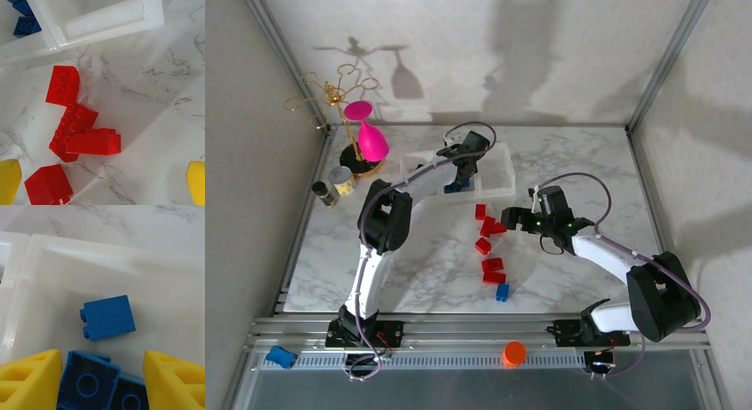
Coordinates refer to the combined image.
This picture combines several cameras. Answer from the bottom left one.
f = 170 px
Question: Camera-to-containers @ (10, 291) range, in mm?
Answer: 99

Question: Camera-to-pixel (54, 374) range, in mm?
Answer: 84

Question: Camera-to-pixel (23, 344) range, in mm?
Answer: 98

